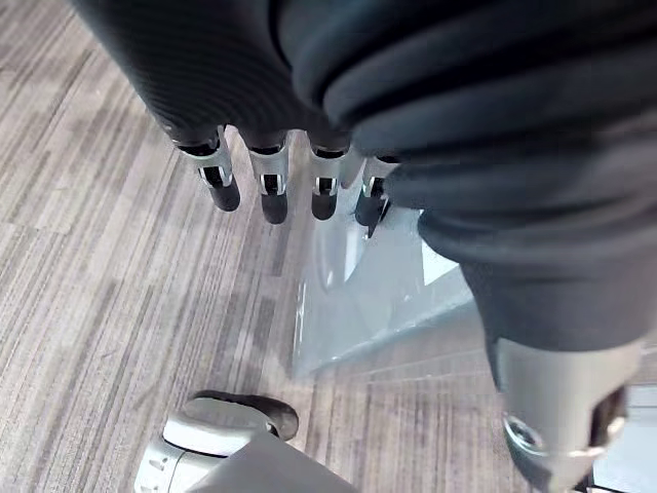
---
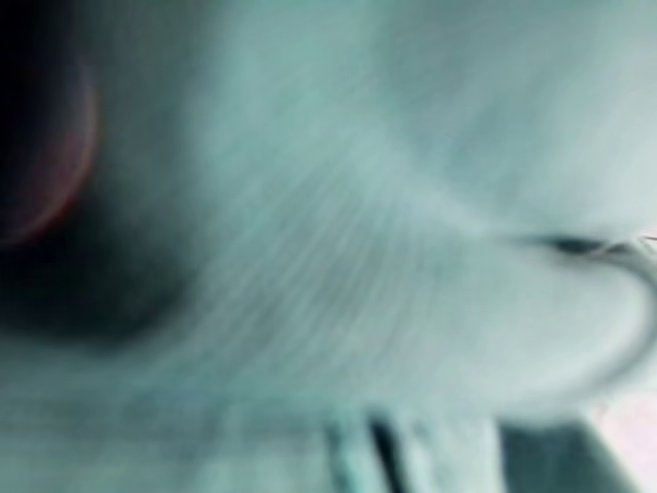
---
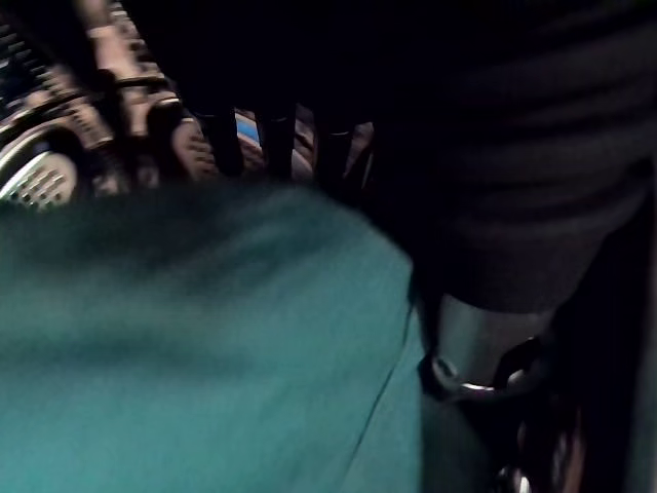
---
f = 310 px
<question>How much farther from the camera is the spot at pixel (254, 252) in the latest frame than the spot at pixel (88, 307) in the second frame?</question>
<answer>3.5 cm</answer>
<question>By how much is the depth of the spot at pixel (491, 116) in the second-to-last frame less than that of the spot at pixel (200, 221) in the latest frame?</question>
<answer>2.5 cm</answer>
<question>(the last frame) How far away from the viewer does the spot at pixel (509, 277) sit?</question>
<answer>6.9 cm</answer>
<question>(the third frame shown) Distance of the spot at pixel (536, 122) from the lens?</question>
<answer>9.3 cm</answer>
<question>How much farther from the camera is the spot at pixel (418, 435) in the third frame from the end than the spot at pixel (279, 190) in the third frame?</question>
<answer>44.5 cm</answer>
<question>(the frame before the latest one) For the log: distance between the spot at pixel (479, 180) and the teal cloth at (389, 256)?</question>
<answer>3.1 cm</answer>
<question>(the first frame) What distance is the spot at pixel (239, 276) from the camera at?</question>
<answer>59.2 cm</answer>
